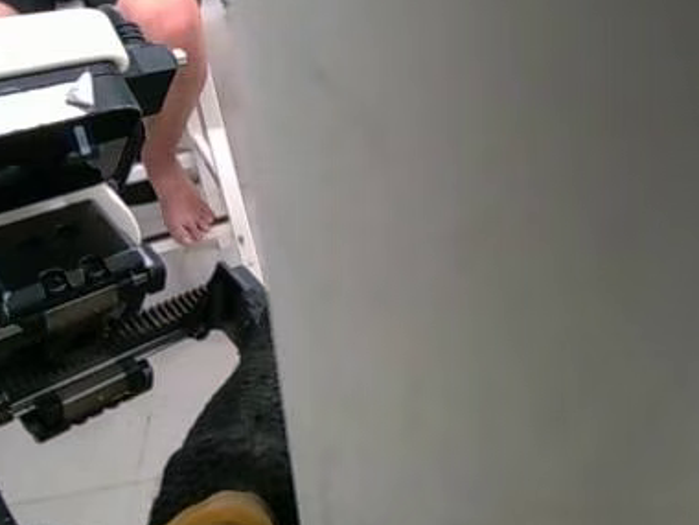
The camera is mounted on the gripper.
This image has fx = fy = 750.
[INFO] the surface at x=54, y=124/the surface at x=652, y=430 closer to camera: The surface at x=652, y=430
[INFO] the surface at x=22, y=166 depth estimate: 0.166 metres
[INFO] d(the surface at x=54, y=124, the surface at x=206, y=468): 0.114 metres
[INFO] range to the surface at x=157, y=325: 0.202 metres
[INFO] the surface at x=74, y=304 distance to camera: 0.186 metres
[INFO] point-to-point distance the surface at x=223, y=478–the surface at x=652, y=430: 0.038 metres
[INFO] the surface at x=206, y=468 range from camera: 0.070 metres
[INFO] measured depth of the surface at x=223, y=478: 0.069 metres
